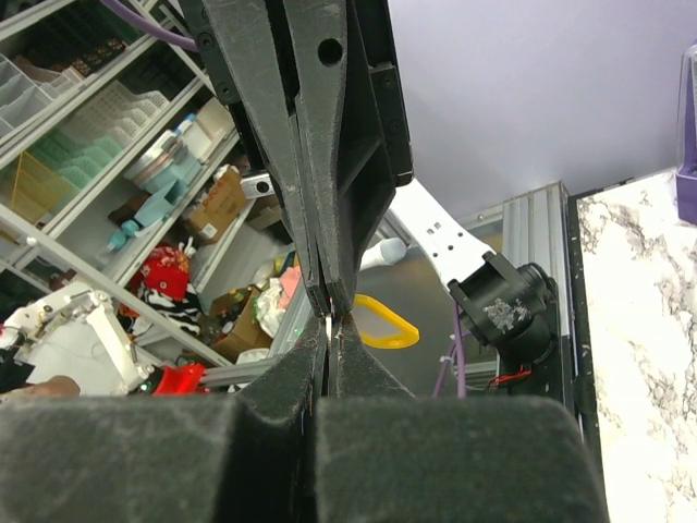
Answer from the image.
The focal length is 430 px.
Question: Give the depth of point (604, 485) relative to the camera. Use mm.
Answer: It's 381 mm away.

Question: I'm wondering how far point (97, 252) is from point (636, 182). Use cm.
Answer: I get 226.4 cm.

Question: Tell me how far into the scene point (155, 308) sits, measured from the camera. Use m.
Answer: Approximately 1.880 m.

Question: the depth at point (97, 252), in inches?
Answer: I'd say 83.4 in.

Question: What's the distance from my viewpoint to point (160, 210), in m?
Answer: Maybe 2.037 m.

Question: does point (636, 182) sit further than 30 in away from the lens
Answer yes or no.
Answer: No.

